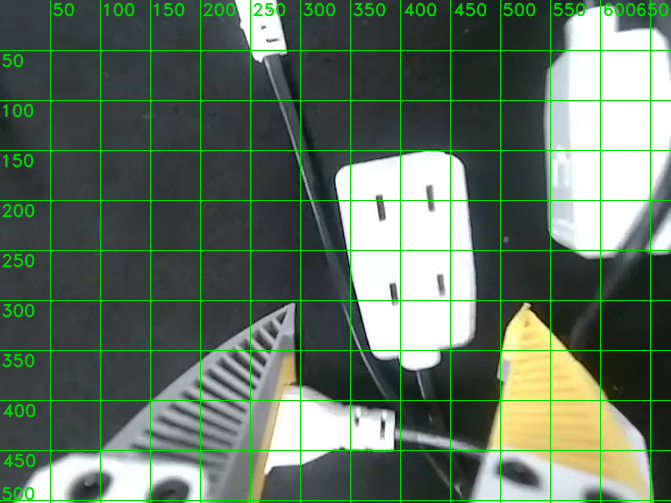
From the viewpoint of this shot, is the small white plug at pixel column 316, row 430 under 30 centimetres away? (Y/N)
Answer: Y
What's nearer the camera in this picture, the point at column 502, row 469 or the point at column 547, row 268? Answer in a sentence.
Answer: The nearer to the camera, of the point at column 502, row 469 and the point at column 547, row 268, is the point at column 502, row 469.
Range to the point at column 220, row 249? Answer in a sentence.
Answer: The depth of the point at column 220, row 249 is 14.1 centimetres.
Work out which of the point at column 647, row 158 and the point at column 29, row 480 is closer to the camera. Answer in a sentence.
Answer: In the comparison between the point at column 647, row 158 and the point at column 29, row 480, the closer to the camera is the point at column 647, row 158.
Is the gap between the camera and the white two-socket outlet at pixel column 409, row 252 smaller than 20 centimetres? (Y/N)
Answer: Y
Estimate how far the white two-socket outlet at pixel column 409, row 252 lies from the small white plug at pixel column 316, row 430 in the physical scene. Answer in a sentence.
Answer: Measured point to point, the small white plug at pixel column 316, row 430 and the white two-socket outlet at pixel column 409, row 252 are 5.5 centimetres apart.
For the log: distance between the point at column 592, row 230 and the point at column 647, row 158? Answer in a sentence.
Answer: Measured point to point, the point at column 592, row 230 and the point at column 647, row 158 are 1.9 centimetres apart.
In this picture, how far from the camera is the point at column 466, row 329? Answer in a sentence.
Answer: From where the picture was taken, the point at column 466, row 329 is about 12.4 centimetres away.
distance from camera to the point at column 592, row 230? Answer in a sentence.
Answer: The estimated depth of the point at column 592, row 230 from the camera is 11.2 centimetres.
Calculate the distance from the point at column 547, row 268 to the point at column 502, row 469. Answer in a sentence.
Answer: The distance of the point at column 547, row 268 from the point at column 502, row 469 is about 8.3 centimetres.
